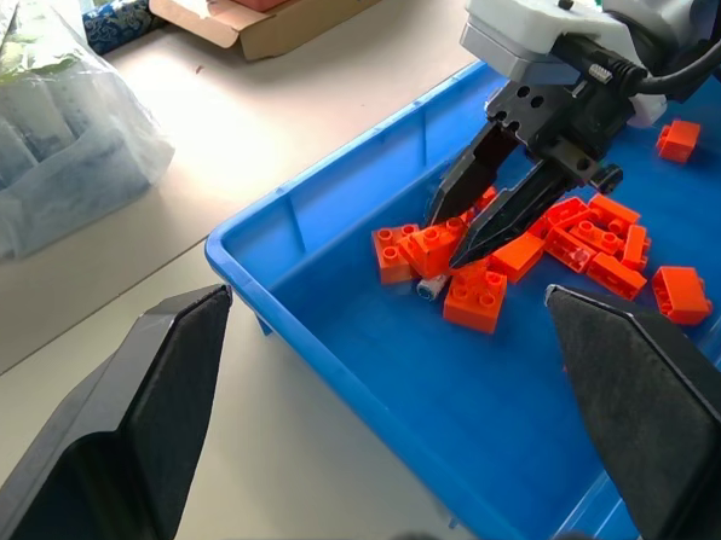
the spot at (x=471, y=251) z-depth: 0.246 m
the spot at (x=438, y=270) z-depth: 0.270 m
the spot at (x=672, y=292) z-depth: 0.252 m
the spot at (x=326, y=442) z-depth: 0.238 m
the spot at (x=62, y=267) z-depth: 0.325 m
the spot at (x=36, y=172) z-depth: 0.297 m
